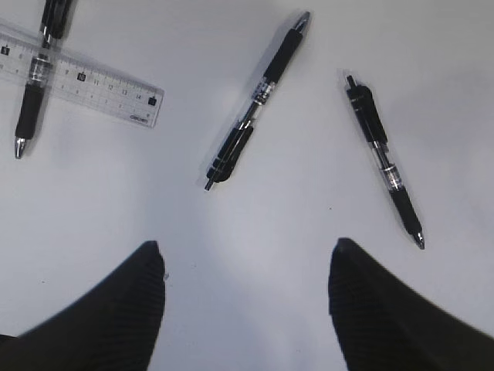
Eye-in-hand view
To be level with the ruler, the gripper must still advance 176 mm.
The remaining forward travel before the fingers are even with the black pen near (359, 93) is 173 mm.
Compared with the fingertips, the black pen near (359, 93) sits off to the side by 87 mm right.
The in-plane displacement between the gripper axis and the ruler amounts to 107 mm left and 17 mm up.
